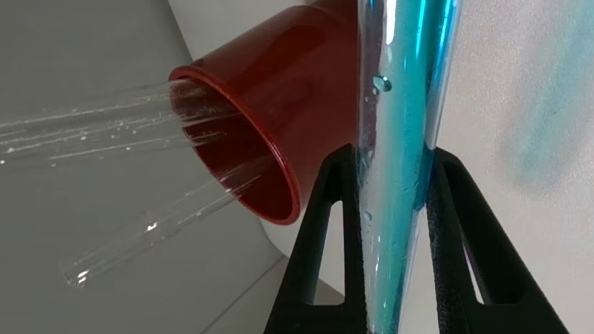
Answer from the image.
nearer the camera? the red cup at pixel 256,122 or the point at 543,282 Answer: the red cup at pixel 256,122
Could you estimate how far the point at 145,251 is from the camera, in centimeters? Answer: 45.8 centimeters
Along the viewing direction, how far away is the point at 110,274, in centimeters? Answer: 43.9 centimeters
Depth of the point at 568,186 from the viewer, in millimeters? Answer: 197 millimeters
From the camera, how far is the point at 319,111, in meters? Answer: 0.189 meters
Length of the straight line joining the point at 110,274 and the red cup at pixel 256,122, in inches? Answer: 12.8 inches
